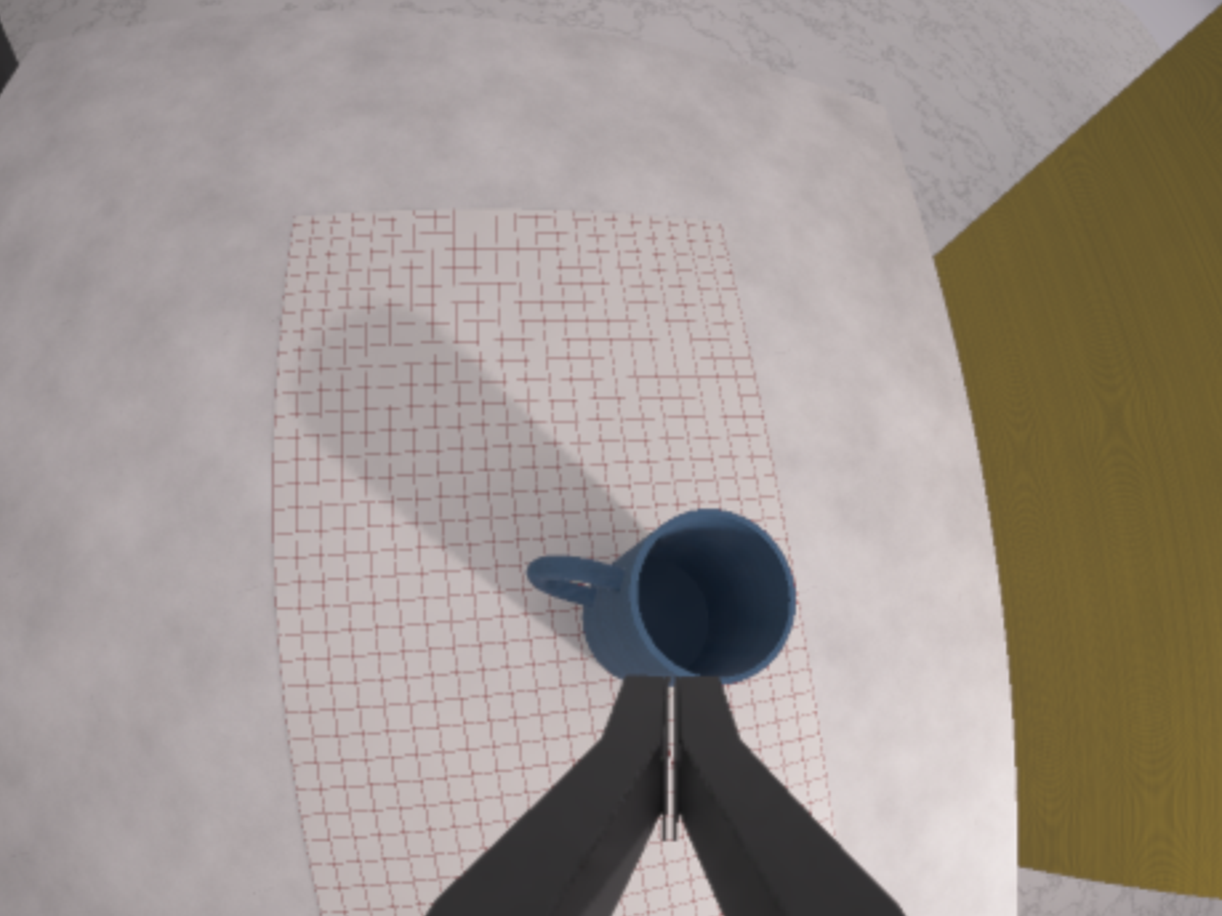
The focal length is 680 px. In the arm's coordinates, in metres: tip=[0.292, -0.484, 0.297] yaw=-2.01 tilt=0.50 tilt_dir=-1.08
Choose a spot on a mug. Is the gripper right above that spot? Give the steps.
Mug: pixel (685, 600)
Going straight down, the gripper lands at: (547, 696)
Gap right in the image ≈ 0.072 m
Gap up in the image ≈ 0.054 m
Image right, in the arm's axes = (cos(yaw), sin(yaw)) = (cos(-2.01), sin(-2.01)) = (-0.425, -0.905)
Image up, in the arm's axes = (-sin(yaw), cos(yaw)) = (0.905, -0.425)
Move = gap right × image right + gap up × image up = 0.072 × (-0.425, -0.905) + 0.054 × (0.905, -0.425) = (0.018, -0.088) m
Goal = tip + move = (0.292, -0.484) + (0.018, -0.088) = (0.310, -0.572) m
Length of the move = √(0.018² + (-0.088)²) = 0.090 m
Lined up (within 0.02 m)? 0.090 ≥ 0.02, so no
